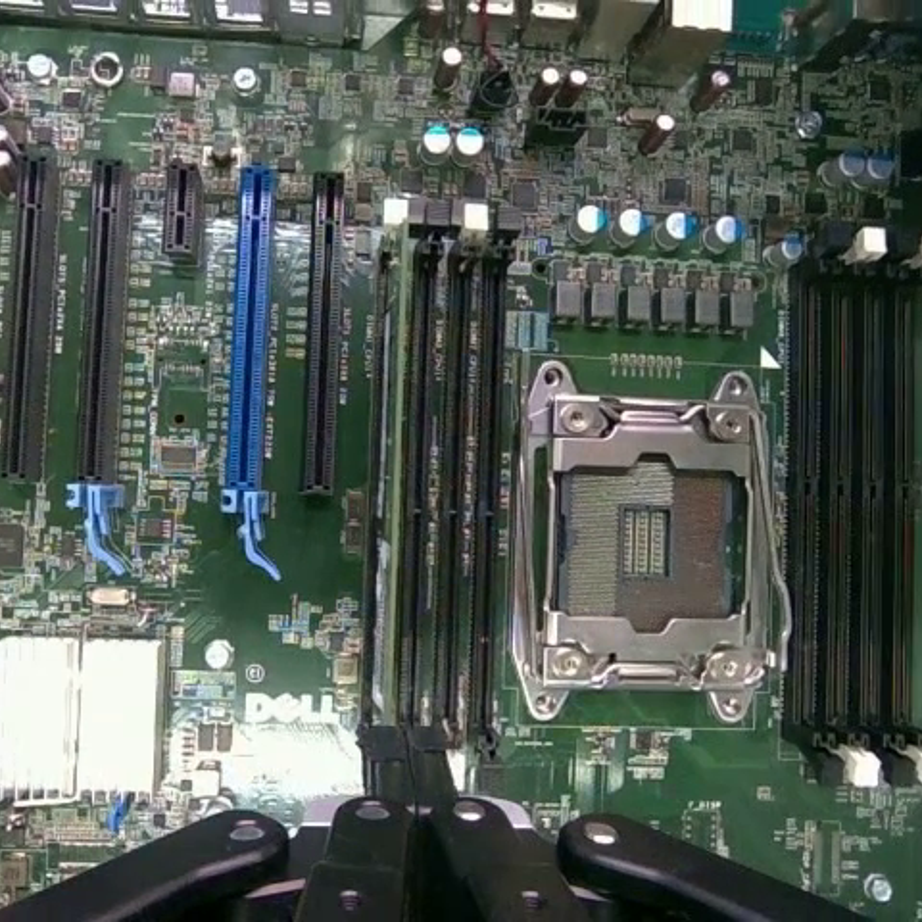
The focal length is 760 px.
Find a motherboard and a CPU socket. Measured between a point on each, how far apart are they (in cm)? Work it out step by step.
Motherboard: at (460, 379), depth ≈ 22.1 cm
CPU socket: at (652, 590), depth ≈ 22.0 cm
Difference in the image plane ≈ 8.3 cm
Depth difference = 22.1 - 22.0 = 0.1 cm
Total distance = √(difference in the image plane² + depth difference²) = √(8.3² + 0.1²) = 8.3 cm
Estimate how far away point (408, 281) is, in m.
0.221
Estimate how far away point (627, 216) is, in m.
0.219
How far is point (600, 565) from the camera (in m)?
0.220
